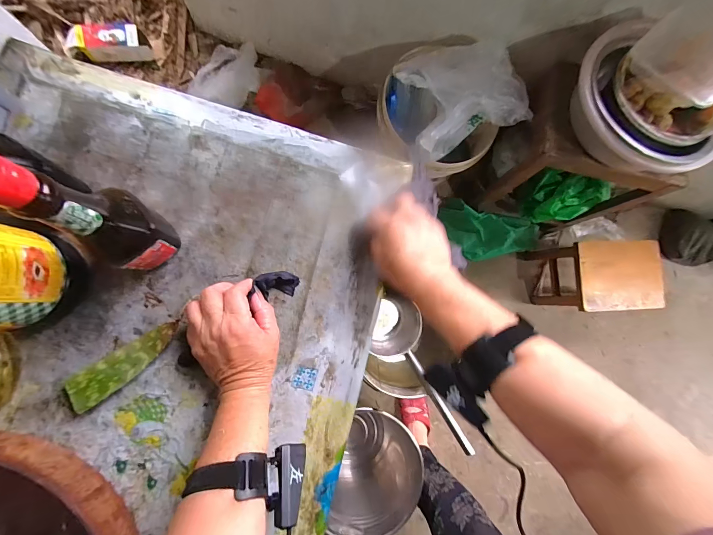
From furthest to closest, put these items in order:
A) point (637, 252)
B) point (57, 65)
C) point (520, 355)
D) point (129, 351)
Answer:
point (637, 252) → point (57, 65) → point (129, 351) → point (520, 355)

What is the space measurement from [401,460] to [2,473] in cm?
76.4

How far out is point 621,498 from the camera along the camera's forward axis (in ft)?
0.64

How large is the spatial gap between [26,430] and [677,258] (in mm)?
1983

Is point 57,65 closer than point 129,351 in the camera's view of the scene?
No

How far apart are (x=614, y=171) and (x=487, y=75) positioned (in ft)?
1.21

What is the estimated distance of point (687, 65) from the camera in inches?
25.80

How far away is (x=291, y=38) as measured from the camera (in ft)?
3.48

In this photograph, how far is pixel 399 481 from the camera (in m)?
0.79

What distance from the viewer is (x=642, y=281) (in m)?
0.95

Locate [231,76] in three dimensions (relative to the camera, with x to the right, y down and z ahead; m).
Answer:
(-0.444, -0.676, 1.106)

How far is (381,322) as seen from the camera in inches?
34.46

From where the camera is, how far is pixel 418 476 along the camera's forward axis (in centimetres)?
78.4

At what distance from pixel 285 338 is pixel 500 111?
2.392 feet

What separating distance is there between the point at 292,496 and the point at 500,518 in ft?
3.75

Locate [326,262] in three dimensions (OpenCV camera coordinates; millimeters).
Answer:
(-39, -7, 412)

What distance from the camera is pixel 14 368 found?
0.36m

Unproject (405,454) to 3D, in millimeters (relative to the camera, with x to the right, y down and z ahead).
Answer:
(128, 492, 825)

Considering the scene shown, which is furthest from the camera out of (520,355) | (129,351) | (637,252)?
(637,252)

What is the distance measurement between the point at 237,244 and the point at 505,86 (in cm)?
71.7

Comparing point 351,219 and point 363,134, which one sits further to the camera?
point 363,134

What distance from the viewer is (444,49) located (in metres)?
0.77

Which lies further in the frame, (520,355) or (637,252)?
(637,252)
